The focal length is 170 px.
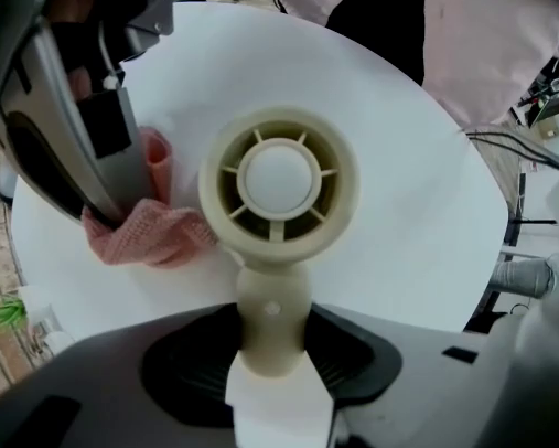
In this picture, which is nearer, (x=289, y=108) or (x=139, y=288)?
(x=289, y=108)

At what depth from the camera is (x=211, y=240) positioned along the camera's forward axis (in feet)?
0.33

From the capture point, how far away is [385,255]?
11.1 cm

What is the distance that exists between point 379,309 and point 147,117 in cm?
24.9

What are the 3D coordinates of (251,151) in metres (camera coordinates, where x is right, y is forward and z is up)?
(-0.012, 0.067, 0.031)

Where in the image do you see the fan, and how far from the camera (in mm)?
(279, 182), 68 mm

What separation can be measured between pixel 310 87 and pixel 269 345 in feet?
0.58

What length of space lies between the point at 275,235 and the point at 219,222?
0.03m

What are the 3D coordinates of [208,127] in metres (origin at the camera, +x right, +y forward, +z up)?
(-0.051, 0.106, 0.072)

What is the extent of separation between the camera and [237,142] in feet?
0.23

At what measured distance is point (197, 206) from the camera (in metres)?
0.11

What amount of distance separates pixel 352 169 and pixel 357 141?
0.06m

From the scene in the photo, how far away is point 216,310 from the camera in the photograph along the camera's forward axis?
0.07 metres

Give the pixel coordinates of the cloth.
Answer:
[149, 232]

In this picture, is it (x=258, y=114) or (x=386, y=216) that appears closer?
(x=258, y=114)

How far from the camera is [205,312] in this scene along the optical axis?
0.07 metres

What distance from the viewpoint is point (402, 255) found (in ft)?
0.36

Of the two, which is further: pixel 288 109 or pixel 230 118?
pixel 230 118

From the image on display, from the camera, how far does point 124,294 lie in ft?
0.35
